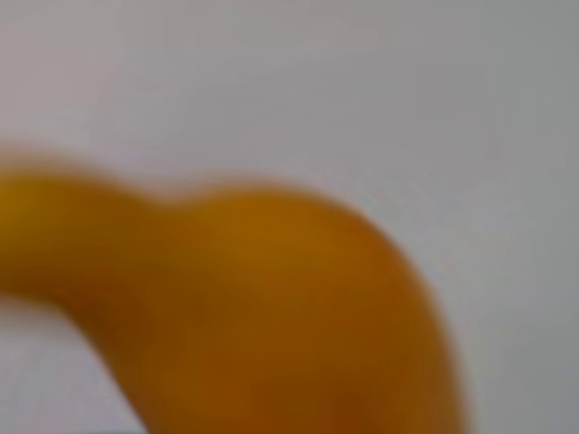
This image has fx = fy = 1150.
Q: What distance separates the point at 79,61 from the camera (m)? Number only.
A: 0.407
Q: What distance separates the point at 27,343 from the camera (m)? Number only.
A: 0.336
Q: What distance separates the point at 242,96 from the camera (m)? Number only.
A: 0.382
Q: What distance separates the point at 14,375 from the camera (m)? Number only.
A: 0.329
